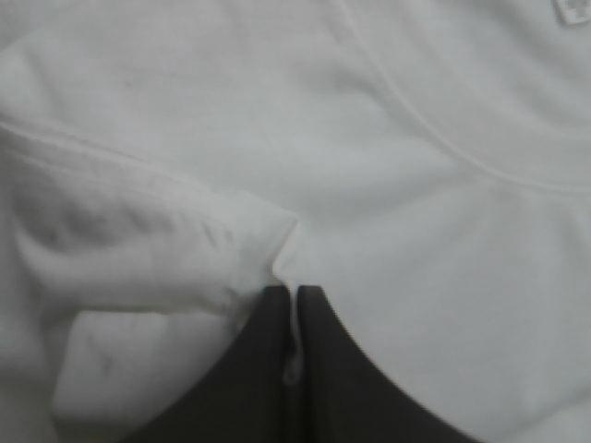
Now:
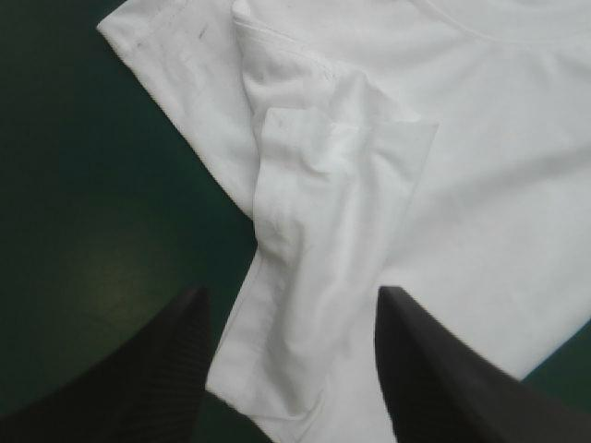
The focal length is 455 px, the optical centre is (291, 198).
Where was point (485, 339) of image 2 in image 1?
out of view
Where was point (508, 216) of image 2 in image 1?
out of view
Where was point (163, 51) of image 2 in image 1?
out of view
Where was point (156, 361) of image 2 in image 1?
on the gripper
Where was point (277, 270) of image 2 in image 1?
out of view
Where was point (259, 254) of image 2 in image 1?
out of view
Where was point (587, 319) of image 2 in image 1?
out of view
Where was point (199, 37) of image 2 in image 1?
out of view
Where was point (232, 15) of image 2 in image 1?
out of view
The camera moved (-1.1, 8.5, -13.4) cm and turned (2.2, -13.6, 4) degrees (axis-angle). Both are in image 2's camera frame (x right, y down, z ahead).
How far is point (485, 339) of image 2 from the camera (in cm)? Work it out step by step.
Match in image 1: out of view, so can't triangulate
Depth: about 27.3 cm
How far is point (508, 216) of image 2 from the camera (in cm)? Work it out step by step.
Match in image 1: out of view, so can't triangulate
Depth: about 27.0 cm
